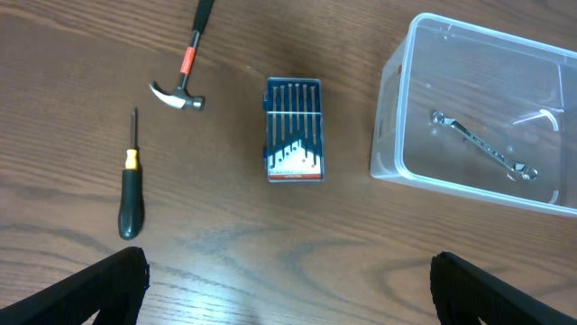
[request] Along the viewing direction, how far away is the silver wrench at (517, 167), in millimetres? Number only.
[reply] 406
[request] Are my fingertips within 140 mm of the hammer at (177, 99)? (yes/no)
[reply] no
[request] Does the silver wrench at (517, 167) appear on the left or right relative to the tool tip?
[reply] right
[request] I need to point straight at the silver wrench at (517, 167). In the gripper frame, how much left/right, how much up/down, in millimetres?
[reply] right 319 and down 113
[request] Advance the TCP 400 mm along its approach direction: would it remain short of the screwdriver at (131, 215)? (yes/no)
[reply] no
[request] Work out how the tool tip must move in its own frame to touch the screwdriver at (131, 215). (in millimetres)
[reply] left 173, down 119 and forward 188
